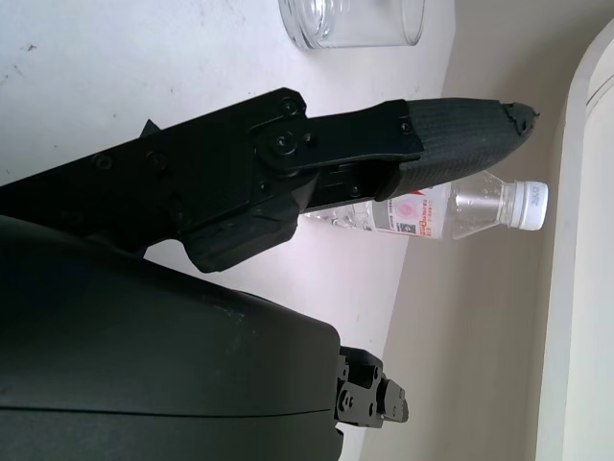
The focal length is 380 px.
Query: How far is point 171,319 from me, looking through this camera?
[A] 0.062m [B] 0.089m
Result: A
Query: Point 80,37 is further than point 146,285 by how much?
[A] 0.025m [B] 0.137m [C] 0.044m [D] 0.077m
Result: D
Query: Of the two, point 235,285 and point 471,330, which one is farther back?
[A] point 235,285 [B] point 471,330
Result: B
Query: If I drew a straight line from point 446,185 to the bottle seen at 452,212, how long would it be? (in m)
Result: 0.017m.
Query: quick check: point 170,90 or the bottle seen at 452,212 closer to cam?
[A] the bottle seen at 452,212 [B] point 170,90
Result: B
